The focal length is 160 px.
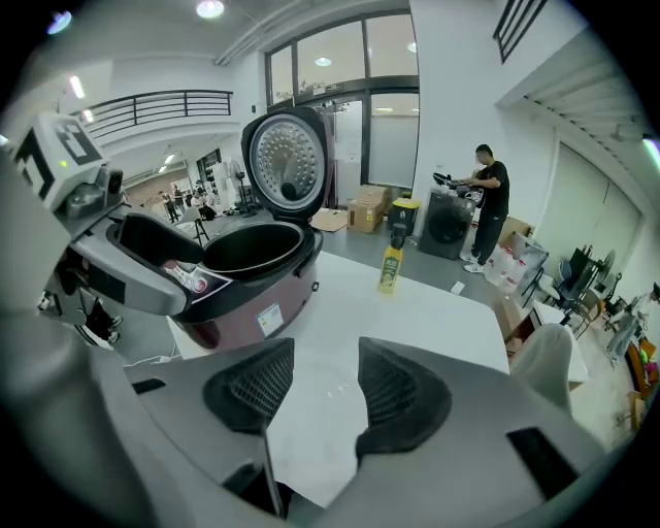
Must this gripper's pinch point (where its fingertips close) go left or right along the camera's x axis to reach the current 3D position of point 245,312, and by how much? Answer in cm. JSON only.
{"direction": "left", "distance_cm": 11.2}

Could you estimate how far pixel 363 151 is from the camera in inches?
101.84

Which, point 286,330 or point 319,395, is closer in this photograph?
point 319,395

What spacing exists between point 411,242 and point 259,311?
2519 millimetres

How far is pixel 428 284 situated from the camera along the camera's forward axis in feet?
4.986

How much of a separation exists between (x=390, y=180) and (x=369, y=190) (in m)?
0.524

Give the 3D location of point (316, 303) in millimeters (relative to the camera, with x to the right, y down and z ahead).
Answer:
(-31, 119, 426)

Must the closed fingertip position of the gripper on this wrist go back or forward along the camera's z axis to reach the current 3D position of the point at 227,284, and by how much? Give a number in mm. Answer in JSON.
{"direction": "forward", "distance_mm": 69}

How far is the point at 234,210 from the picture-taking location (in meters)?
3.837

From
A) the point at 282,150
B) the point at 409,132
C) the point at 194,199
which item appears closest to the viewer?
the point at 282,150

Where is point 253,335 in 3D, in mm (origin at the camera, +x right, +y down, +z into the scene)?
(-124, 125, 233)

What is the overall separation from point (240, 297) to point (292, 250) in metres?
0.123

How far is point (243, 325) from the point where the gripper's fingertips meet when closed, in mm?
167

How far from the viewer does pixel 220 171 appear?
368.0 cm

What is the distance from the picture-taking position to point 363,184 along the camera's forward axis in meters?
2.919

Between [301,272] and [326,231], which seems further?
[326,231]

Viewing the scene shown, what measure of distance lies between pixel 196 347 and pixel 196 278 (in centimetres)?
27.4

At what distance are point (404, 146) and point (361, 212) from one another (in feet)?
4.847

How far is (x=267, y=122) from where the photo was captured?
0.275 metres

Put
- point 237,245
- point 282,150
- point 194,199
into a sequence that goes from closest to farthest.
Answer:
point 282,150 < point 237,245 < point 194,199

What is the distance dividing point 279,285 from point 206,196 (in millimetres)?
5873

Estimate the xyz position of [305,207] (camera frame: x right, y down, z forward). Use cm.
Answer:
(-5.3, -13.3, 37.5)

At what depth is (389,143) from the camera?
7.560ft

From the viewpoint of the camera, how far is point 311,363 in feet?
0.934

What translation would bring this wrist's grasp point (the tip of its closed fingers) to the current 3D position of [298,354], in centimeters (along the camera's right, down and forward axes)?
(-5.4, 14.7, 19.5)

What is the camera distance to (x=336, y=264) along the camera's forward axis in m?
0.581
